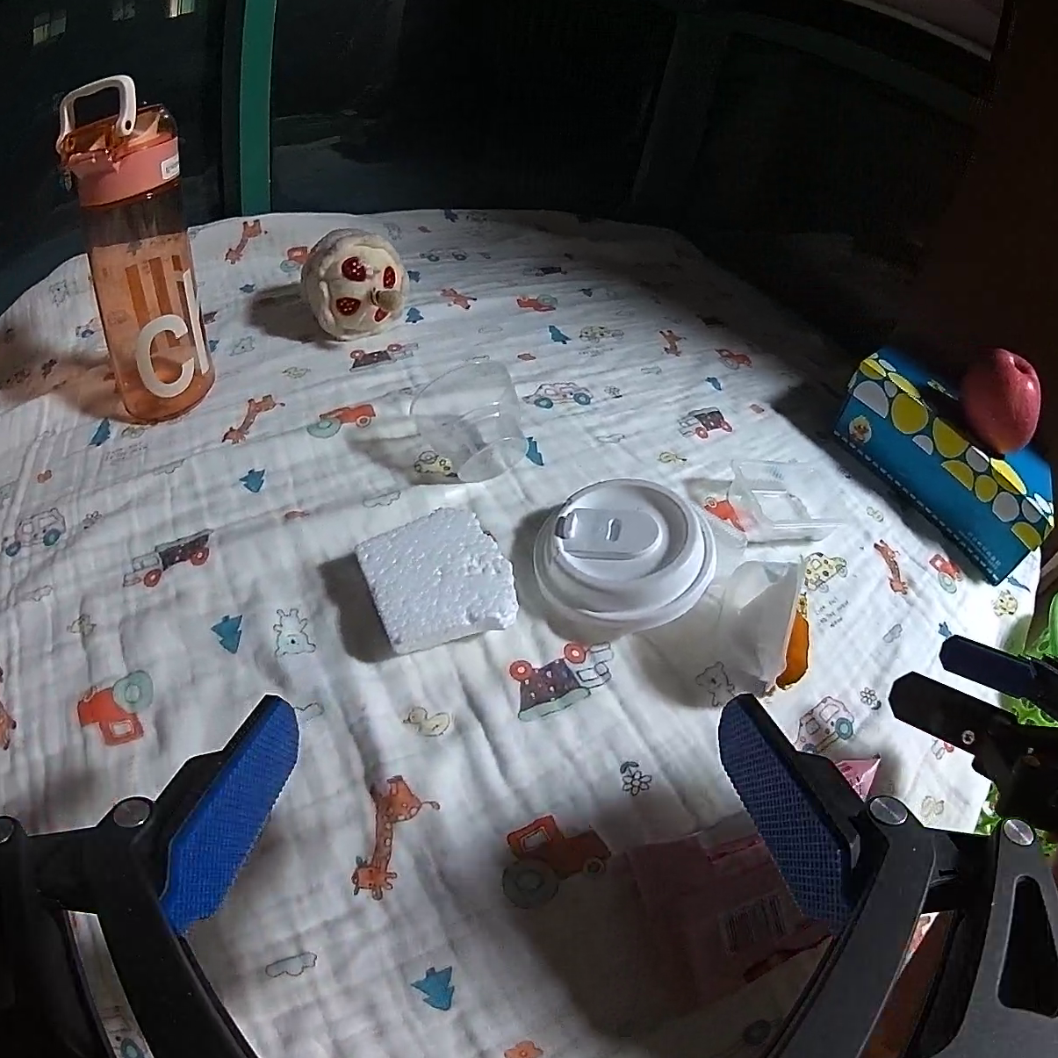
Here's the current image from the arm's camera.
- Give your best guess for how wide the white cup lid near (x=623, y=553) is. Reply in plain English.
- Probably around 9.3 centimeters.
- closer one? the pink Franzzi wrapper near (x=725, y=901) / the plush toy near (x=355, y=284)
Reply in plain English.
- That would be the pink Franzzi wrapper.
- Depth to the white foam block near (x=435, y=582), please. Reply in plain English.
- 23.9 centimeters or so.
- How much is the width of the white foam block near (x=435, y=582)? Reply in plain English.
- About 6.3 centimeters.
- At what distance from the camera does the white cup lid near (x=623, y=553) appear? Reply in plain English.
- 25.5 centimeters, roughly.
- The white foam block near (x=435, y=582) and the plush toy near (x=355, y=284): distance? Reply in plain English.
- Roughly 25.3 centimeters.
